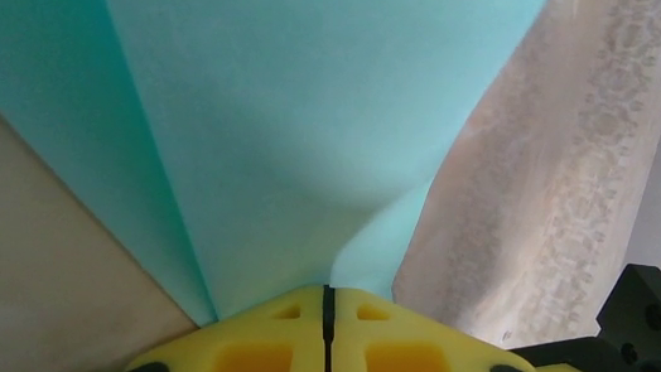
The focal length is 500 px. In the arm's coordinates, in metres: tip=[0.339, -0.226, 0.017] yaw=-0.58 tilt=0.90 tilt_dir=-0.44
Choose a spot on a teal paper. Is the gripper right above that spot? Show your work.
Teal paper: at (309, 14)
Where the gripper would land: (308, 301)
Gap right in the image ≈ 0.000 m
Gap up in the image ≈ 0.055 m
Image right, in the arm's axes = (cos(yaw), sin(yaw)) = (cos(-0.58), sin(-0.58)) = (0.836, -0.548)
Image up, in the arm's axes = (-sin(yaw), cos(yaw)) = (0.548, 0.836)
Move = gap right × image right + gap up × image up = 0.000 × (0.836, -0.548) + 0.055 × (0.548, 0.836) = (0.030, 0.046) m
Goal = tip + move = (0.339, -0.226) + (0.030, 0.046) = (0.369, -0.180) m
Distance to move = √(0.030² + 0.046²) = 0.055 m
Lined up (within 0.02 m)? 0.055 ≥ 0.02, so no
